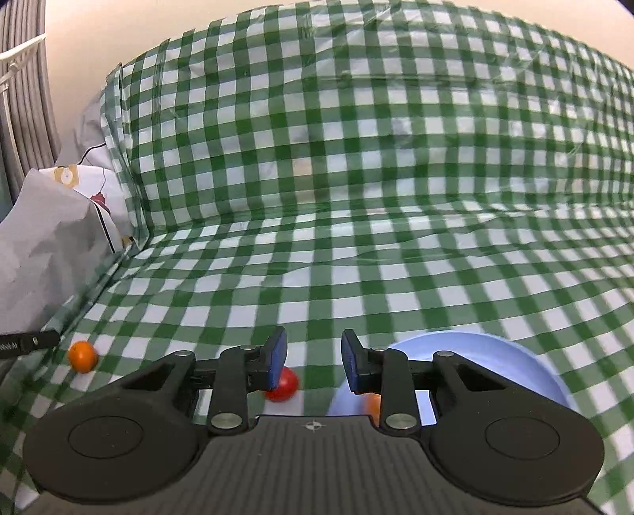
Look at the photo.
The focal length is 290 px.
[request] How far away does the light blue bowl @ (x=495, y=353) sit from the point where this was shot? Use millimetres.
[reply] 216
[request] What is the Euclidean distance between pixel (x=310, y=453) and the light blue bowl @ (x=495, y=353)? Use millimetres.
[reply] 235
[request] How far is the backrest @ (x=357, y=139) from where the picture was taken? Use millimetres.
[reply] 474
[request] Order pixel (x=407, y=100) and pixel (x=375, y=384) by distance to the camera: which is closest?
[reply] pixel (x=375, y=384)
